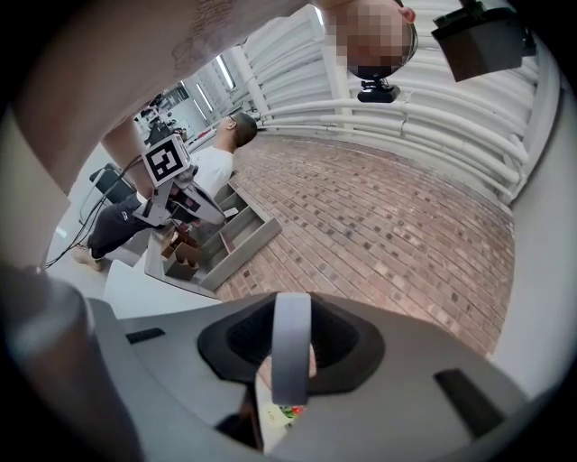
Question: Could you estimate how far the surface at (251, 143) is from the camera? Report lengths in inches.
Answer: ~96.7 in

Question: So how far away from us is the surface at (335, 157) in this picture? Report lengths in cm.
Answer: ~122.1 cm

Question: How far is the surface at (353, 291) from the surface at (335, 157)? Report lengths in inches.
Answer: ~46.9 in

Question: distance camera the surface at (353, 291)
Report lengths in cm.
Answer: ~56.3 cm

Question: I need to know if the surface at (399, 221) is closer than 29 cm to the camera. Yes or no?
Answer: no

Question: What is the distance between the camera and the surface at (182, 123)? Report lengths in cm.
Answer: ~477.9 cm

